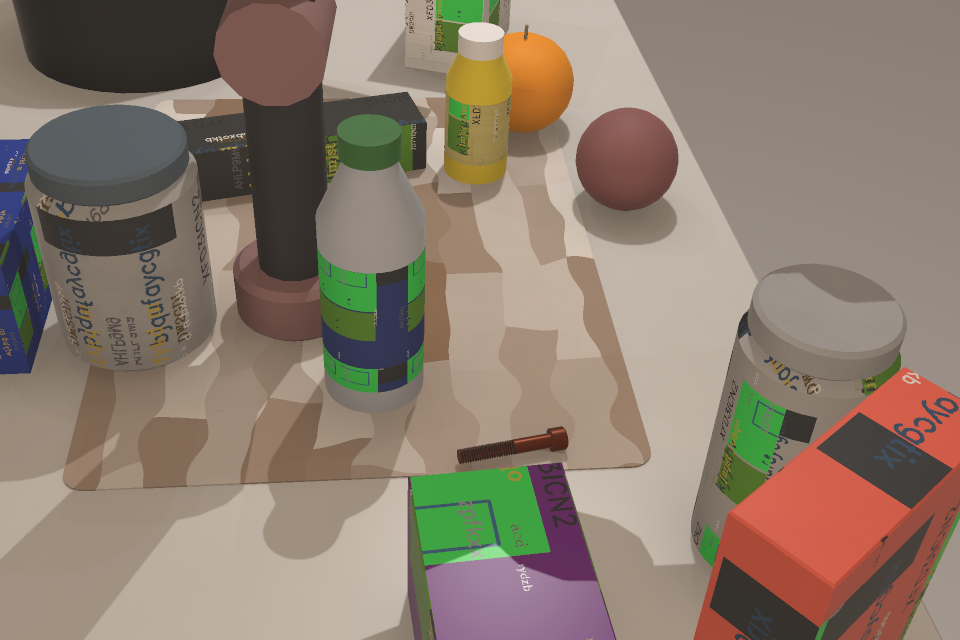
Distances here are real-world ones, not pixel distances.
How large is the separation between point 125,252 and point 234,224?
0.172m

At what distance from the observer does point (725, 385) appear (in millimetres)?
486

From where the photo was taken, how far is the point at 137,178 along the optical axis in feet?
1.797

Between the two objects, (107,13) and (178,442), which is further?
(107,13)

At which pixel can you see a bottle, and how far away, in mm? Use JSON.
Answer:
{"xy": [477, 106], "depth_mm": 745}

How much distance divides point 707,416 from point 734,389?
0.144 meters

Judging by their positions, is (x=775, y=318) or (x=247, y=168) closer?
(x=775, y=318)

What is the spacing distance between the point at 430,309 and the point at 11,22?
519 millimetres

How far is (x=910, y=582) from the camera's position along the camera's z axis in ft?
1.259

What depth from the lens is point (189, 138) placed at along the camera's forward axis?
74.1 cm

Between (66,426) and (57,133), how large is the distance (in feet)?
0.495

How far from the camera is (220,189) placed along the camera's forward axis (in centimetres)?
75.0

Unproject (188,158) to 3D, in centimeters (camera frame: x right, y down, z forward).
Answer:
(-15.1, -8.3, 58.2)

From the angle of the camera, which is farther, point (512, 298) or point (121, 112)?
point (512, 298)

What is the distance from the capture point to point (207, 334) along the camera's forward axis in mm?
634

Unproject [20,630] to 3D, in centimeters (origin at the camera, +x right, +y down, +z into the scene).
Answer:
(-20.0, 13.5, 49.0)

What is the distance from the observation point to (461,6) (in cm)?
87.2

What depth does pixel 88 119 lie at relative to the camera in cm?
58.6
